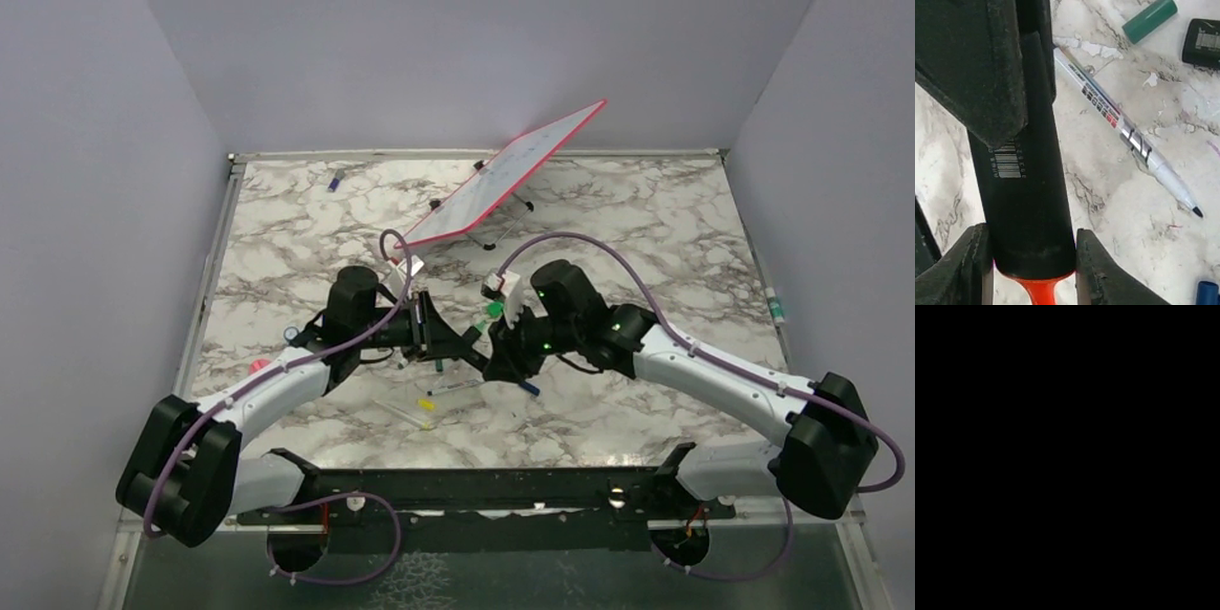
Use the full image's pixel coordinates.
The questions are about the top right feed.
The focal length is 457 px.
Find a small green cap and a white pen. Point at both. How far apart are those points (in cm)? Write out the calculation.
Small green cap: at (1151, 18), depth ≈ 25.2 cm
White pen: at (1118, 125), depth ≈ 25.8 cm
Gap across the image ≈ 6.1 cm
Depth gap = 25.8 - 25.2 = 0.6 cm
Distance = √(gap across the image² + depth gap²) = √(6.1² + 0.6²) = 6.1 cm
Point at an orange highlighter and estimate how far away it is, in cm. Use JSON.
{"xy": [1030, 177], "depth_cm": 12.5}
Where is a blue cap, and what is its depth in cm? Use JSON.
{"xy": [1206, 298], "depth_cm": 24.5}
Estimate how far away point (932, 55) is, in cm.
10.9
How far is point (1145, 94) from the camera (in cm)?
26.2
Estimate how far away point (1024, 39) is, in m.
0.114
